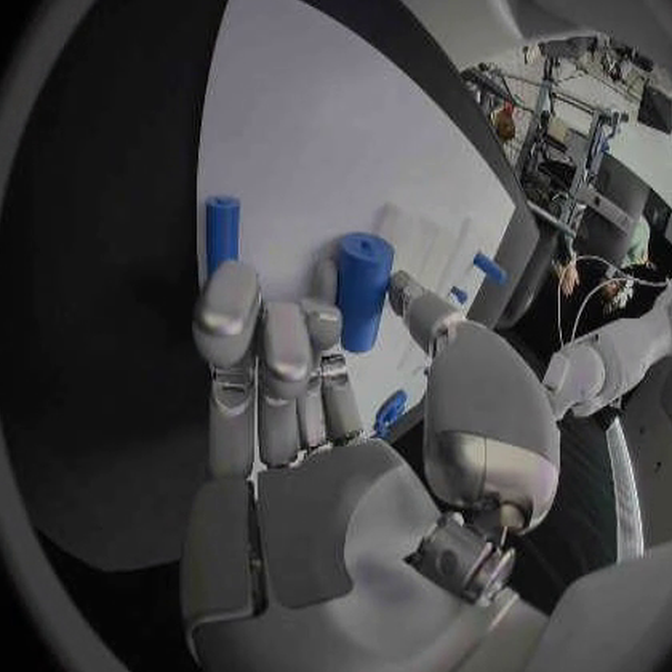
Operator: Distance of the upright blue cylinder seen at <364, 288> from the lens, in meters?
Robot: 0.126 m
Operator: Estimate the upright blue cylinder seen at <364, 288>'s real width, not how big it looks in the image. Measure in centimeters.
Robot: 3.0 cm
